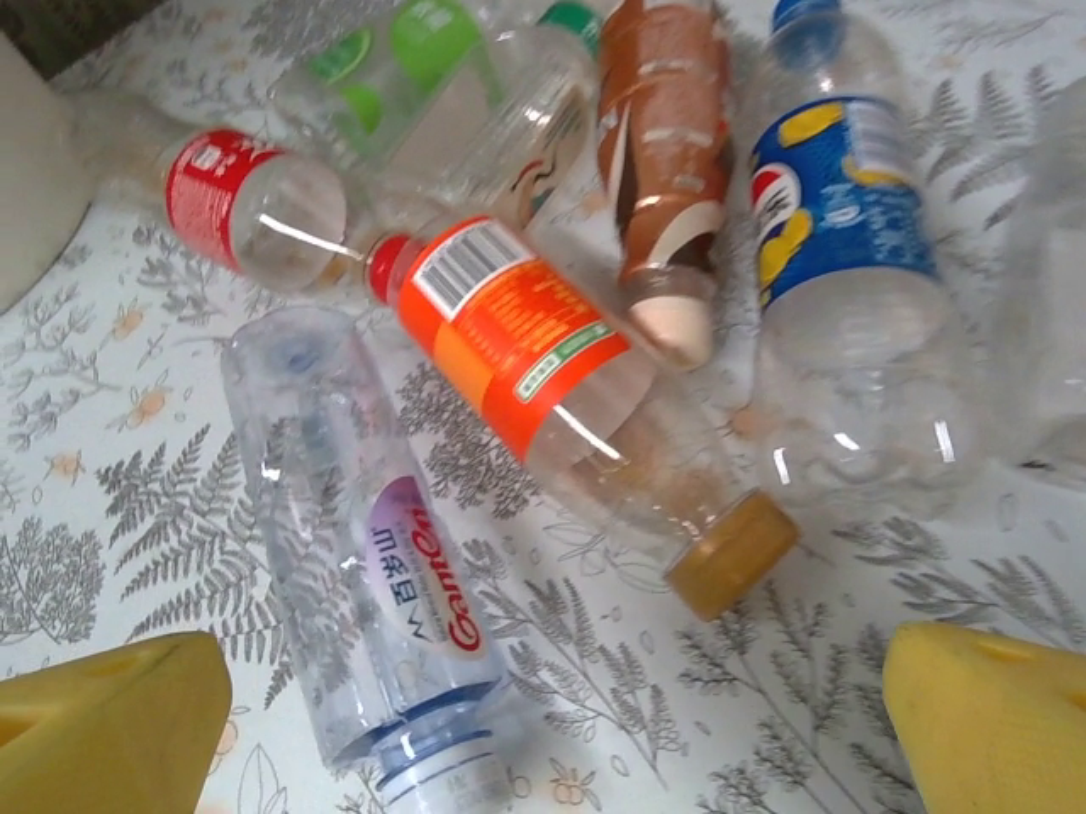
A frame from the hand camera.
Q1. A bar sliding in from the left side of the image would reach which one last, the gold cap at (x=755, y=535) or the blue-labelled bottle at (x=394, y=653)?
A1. the gold cap

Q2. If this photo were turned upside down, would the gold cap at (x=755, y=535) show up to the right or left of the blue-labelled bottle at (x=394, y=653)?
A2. left

